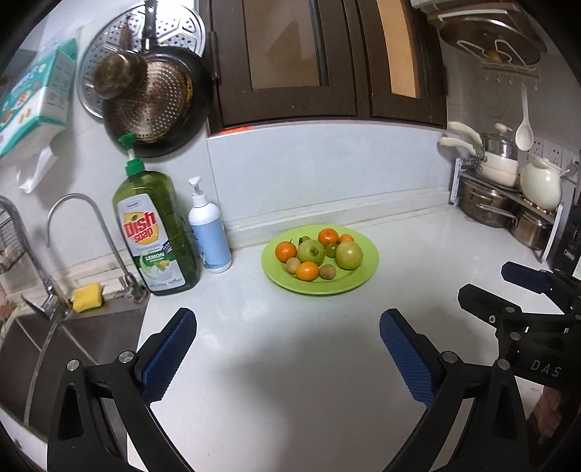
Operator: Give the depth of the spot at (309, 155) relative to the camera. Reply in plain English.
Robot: From the viewpoint of this photo, the spot at (309, 155) is 451 millimetres away.
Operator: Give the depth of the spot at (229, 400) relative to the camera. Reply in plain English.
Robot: From the viewpoint of this photo, the spot at (229, 400) is 211 millimetres away.
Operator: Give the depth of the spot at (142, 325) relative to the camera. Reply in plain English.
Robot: From the viewpoint of this photo, the spot at (142, 325) is 315 millimetres away.
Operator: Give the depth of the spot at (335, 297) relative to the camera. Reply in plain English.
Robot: From the viewpoint of this photo, the spot at (335, 297) is 346 millimetres away.
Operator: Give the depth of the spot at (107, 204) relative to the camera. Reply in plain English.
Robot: From the viewpoint of this photo, the spot at (107, 204) is 366 millimetres away.
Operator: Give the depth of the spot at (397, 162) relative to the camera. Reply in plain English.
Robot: From the viewpoint of this photo, the spot at (397, 162) is 514 millimetres away.
